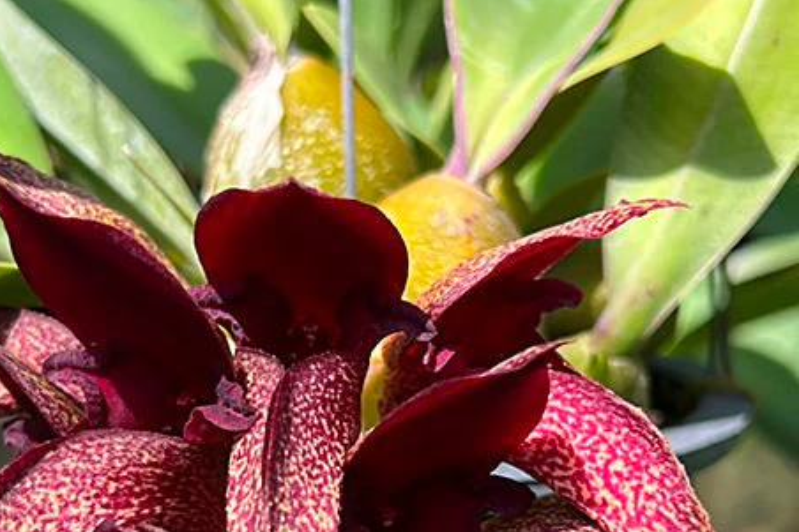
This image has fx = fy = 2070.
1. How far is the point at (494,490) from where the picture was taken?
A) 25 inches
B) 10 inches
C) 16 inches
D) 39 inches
B
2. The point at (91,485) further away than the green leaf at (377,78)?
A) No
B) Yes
A
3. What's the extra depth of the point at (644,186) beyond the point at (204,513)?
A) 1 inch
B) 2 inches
B
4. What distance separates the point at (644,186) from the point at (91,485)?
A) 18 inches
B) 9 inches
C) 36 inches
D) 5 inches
D
